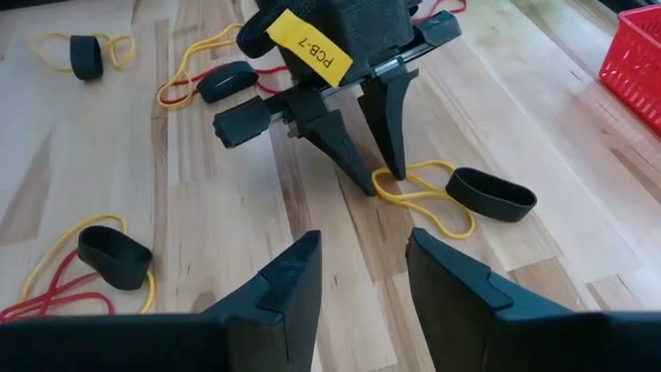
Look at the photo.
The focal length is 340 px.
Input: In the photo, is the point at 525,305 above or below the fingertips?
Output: Below
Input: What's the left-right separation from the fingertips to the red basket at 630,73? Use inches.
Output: Right: 9.4 inches
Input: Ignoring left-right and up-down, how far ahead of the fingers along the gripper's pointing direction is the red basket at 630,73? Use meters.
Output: 0.204 meters
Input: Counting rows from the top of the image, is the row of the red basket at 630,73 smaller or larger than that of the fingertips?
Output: Smaller
